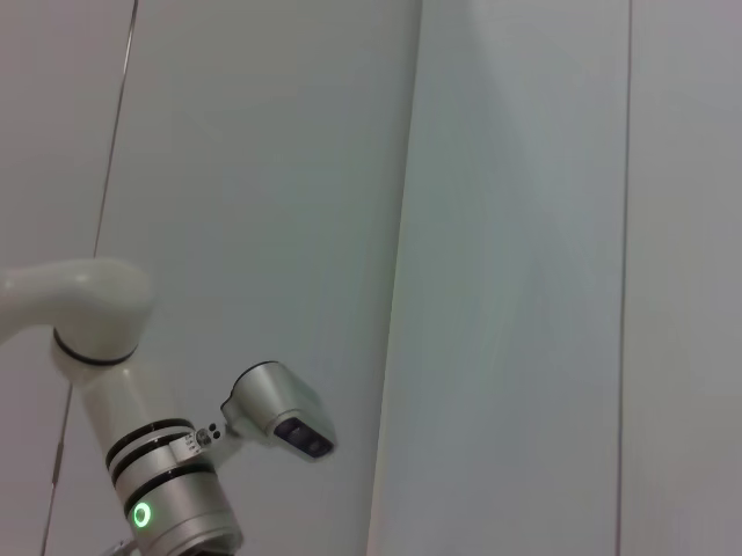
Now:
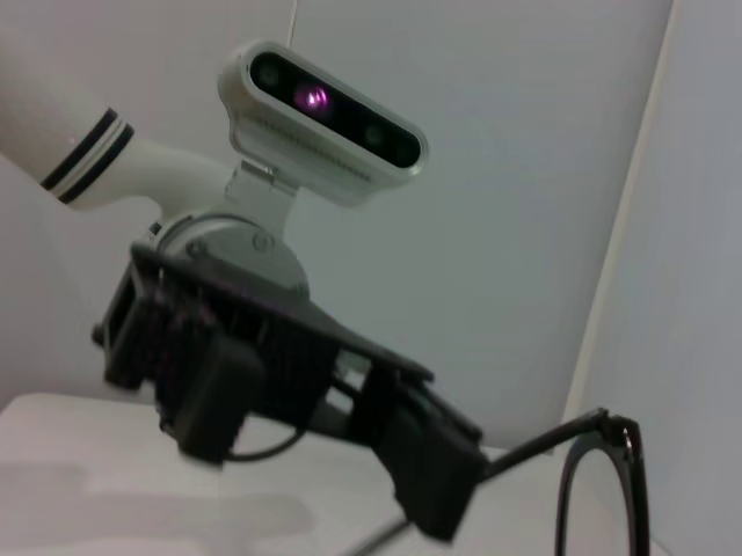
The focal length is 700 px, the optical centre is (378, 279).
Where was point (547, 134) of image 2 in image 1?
[322, 335]
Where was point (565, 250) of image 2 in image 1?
[349, 429]
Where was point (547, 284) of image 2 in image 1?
[339, 460]
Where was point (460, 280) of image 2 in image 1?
[264, 468]
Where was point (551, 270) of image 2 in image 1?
[341, 448]
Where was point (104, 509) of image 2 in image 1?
out of view
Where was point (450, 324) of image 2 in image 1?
[259, 511]
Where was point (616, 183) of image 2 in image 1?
[381, 369]
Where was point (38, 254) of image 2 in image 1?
out of view
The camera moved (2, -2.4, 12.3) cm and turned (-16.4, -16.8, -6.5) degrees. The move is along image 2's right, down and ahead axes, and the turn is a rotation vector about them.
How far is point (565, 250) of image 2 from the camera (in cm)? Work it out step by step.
Match in image 1: (349, 429)
Lens distortion: small
Without the rotation = (349, 429) rotated by (16.4, 16.8, 6.5) degrees = (552, 234)
Disparity in y = 234 - 250 = -16 px
Pixels from centre = 234 - 279 = -45 px
Depth = (focal length * move down - pixels from centre * move ahead) / disparity = (700 * (-2.4) - (-45) * 12.3) / (-16) = (-1680 - (-553.5)) / (-16) = -1126.5 / (-16) = 70.4 cm
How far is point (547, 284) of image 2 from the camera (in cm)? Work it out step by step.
Match in image 1: (339, 460)
Lens distortion: small
Without the rotation = (339, 460) rotated by (16.4, 16.8, 6.5) degrees = (537, 263)
Disparity in y = 263 - 284 = -21 px
Pixels from centre = 263 - 279 = -16 px
Depth = (focal length * move down - pixels from centre * move ahead) / disparity = (700 * (-2.4) - (-16) * 12.3) / (-21) = (-1680 - (-196.8)) / (-21) = -1483.2 / (-21) = 70.6 cm
